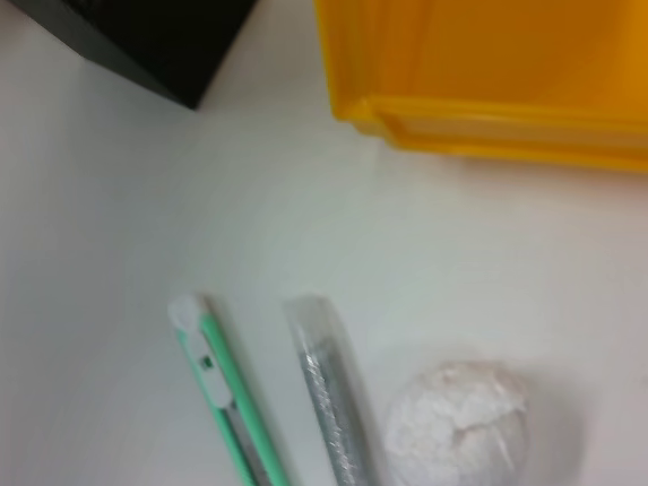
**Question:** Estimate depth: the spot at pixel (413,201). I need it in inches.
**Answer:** 11.0 in

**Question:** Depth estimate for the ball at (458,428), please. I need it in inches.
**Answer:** 9.0 in

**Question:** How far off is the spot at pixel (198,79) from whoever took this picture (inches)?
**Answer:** 12.0 in

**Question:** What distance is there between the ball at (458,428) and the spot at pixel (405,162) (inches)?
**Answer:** 4.4 in

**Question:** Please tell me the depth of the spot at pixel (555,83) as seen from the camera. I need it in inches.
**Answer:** 10.8 in

